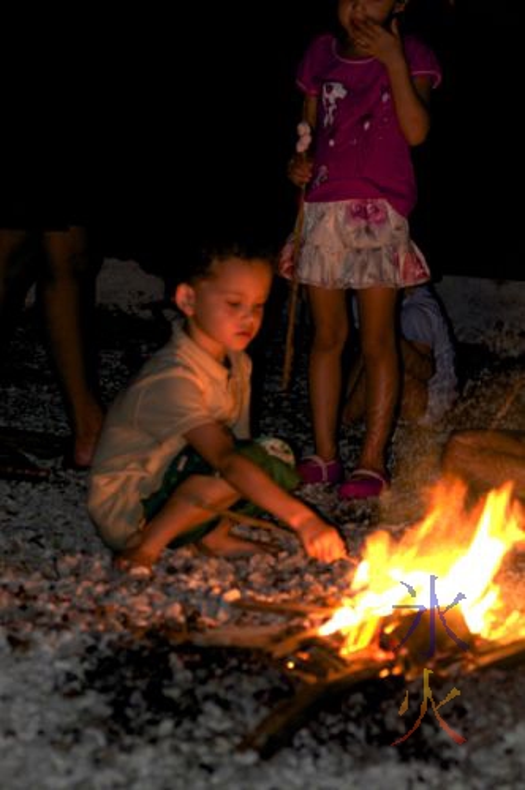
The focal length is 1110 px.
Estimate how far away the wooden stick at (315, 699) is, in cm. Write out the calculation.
Endpoints: (244, 751), (362, 665)
Real size ~ 36.1 cm
Apparent size = sqrt((362 - 244)**2 + (751 - 665)**2) = 146 px
Distance = focal length * real size / apparent size = 1110 * 36.1 / 146 = 274.5 cm
